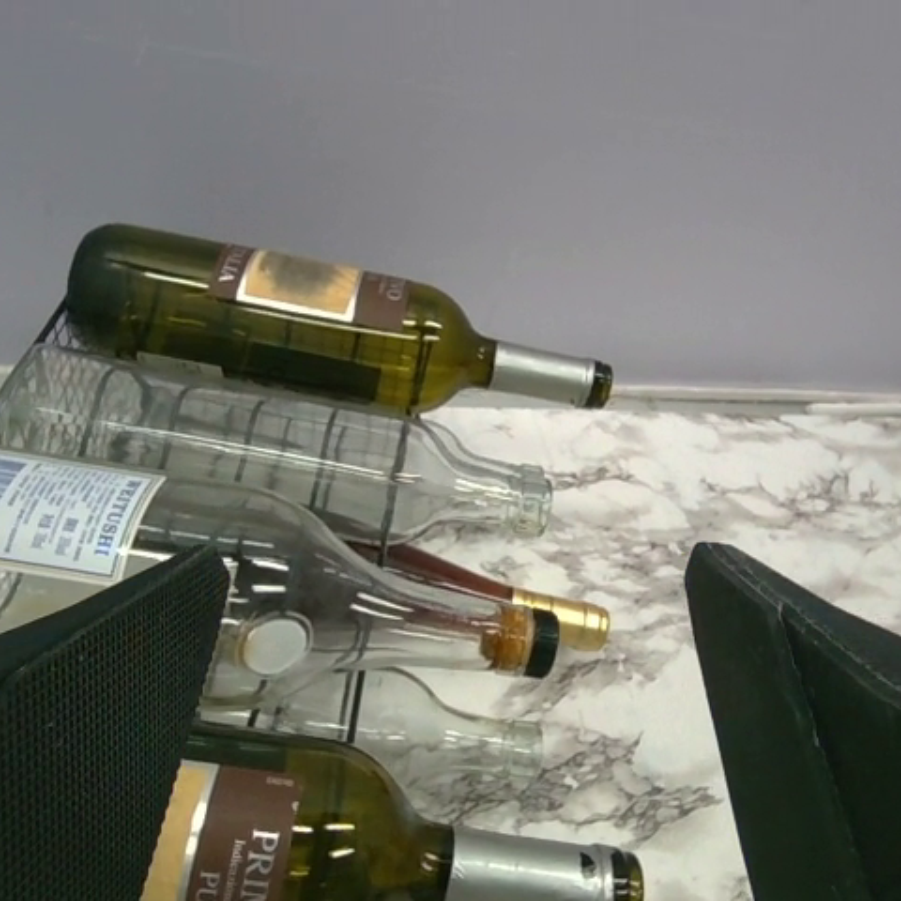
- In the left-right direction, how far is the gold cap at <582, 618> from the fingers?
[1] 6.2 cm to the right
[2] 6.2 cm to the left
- 1
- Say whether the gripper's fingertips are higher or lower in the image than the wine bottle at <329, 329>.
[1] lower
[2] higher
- 1
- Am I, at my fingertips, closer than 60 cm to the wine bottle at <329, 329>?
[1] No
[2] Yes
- 2
